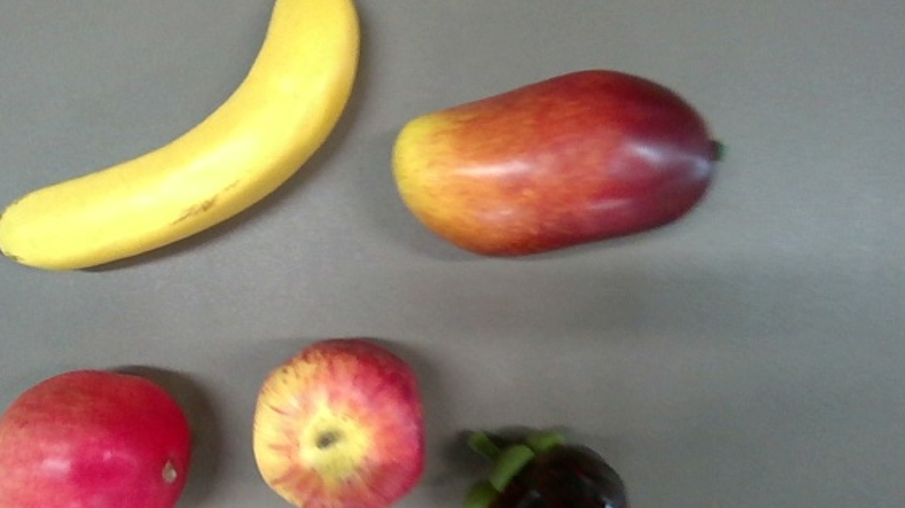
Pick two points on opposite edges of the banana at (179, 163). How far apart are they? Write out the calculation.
Physical size ≈ 16.4 cm
Endpoints: (64, 269), (354, 5)
Size in the image = √((354 − 64)² + (269 − 5)²) = 392 px
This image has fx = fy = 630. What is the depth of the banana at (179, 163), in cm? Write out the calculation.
Depth = focal length × physical size ÷ size in the image = 630 × 16.4 ÷ 392 = 26.4 cm
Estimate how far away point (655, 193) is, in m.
0.225
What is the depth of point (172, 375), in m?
0.296
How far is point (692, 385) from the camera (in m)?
0.283
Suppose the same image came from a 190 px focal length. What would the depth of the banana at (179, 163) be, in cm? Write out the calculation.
Depth = focal length × physical size ÷ size in the image = 190 × 16.4 ÷ 392 = 7.9 cm
